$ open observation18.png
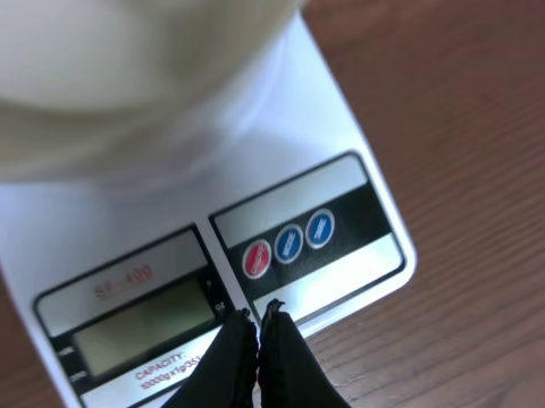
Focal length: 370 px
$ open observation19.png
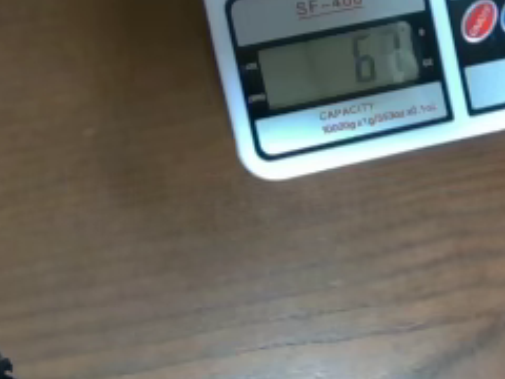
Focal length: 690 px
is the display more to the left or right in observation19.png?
right
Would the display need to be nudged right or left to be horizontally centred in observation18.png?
right
